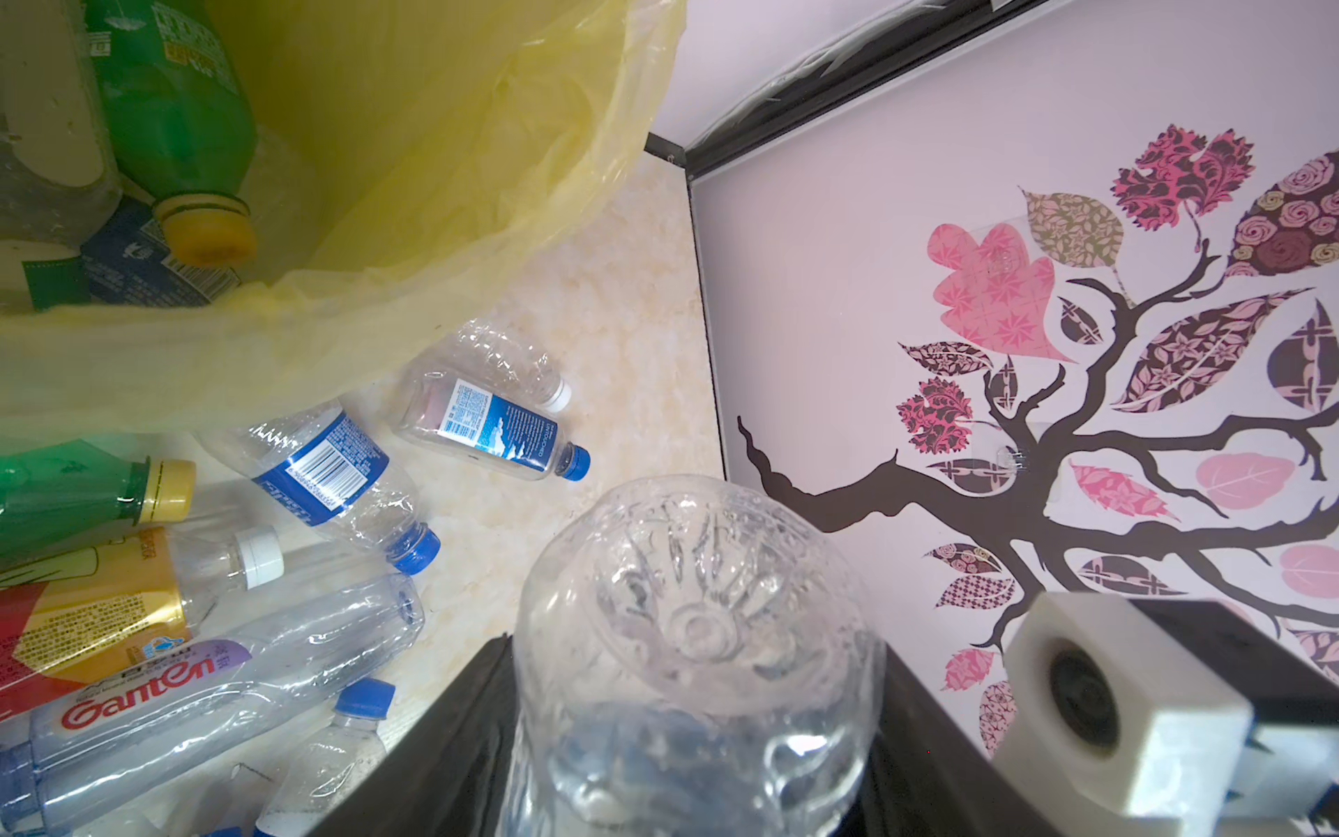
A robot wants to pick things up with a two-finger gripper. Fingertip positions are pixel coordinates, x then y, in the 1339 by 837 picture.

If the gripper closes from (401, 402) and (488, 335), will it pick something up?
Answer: No

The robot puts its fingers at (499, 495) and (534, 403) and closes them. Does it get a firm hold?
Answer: Yes

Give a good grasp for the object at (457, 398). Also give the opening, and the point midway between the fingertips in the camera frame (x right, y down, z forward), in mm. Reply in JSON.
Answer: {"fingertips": [[494, 488], [508, 395]], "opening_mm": 73, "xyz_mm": [-146, 32, 389]}

